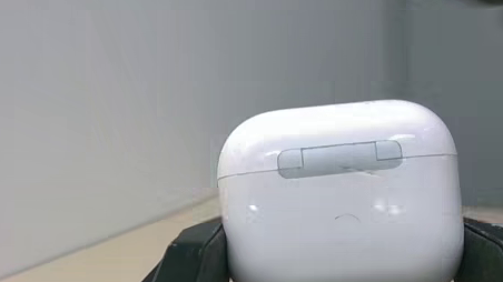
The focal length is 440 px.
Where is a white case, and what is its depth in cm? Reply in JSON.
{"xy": [342, 215], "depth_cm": 8.7}
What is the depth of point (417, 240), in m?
0.087
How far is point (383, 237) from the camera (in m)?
0.087
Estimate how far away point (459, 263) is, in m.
0.093
